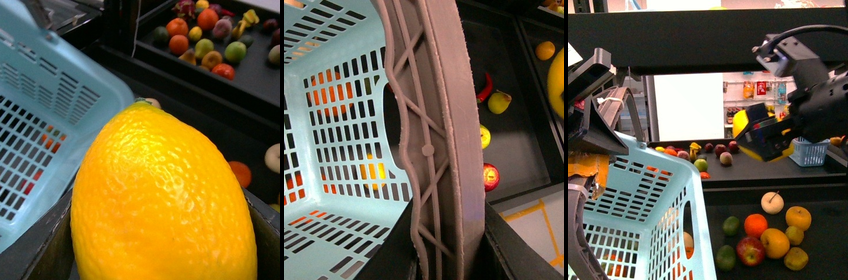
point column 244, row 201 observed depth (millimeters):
78
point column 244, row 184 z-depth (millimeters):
560
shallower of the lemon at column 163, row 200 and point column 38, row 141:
lemon at column 163, row 200
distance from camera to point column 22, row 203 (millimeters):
392
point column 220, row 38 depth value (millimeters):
1084
